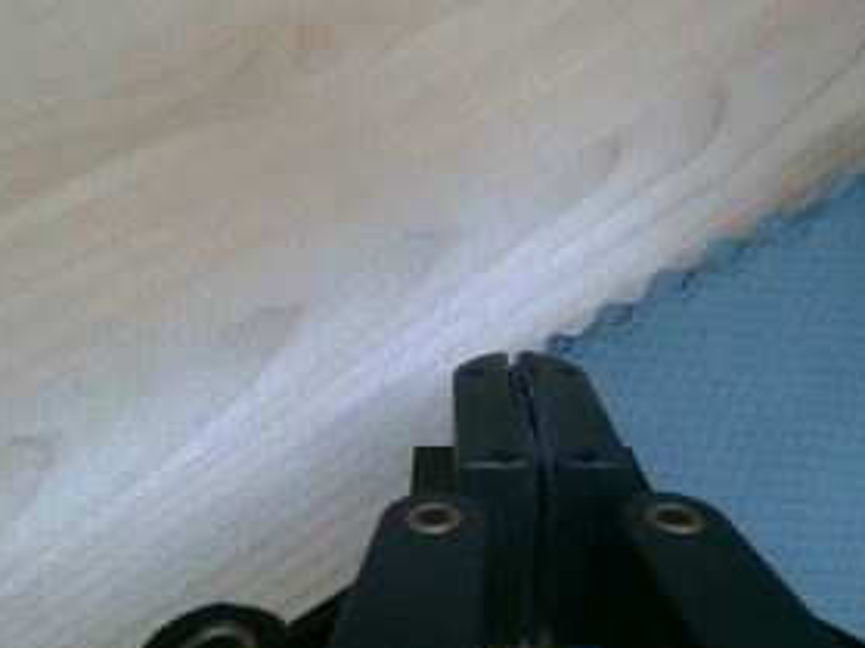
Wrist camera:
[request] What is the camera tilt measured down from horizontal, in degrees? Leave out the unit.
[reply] 65
